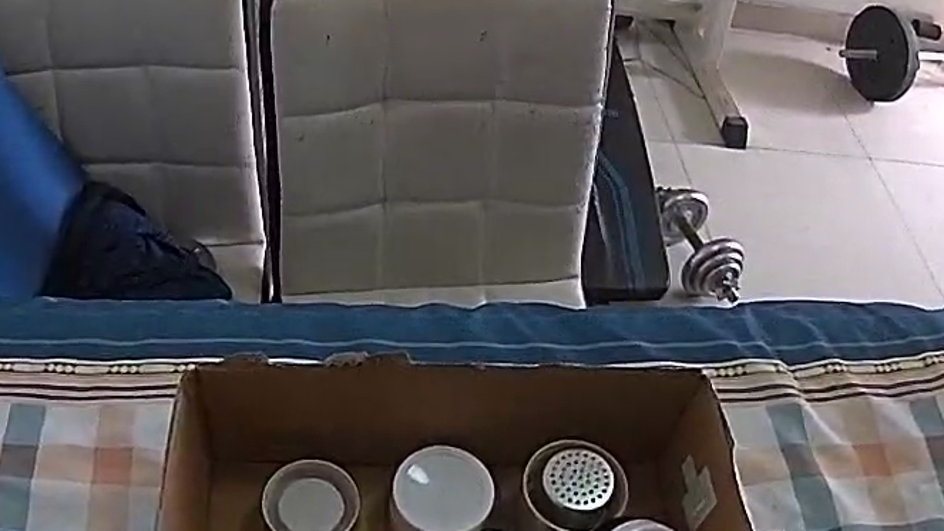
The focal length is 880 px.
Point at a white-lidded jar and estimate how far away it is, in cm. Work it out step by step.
Pixel: (440, 500)
Opposite edges: (391, 493), (492, 510)
Size in the image = √((492 - 391)² + (510 - 493)²) = 102 px
Physical size ≈ 6.0 cm
Distance = focal length · physical size / size in the image = 880 · 6.0 / 102 = 51.8 cm
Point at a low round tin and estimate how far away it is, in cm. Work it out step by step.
Pixel: (312, 507)
Opposite edges: (262, 519), (357, 492)
Size in the image = √((357 - 262)² + (519 - 492)²) = 99 px
Physical size ≈ 5.8 cm
Distance = focal length · physical size / size in the image = 880 · 5.8 / 99 = 51.6 cm
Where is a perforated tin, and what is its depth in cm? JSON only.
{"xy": [575, 489], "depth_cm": 48.0}
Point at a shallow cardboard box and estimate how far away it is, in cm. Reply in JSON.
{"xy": [195, 414], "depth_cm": 49.5}
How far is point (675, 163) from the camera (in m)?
1.82
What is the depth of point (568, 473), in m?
0.49
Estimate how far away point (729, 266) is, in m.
1.48
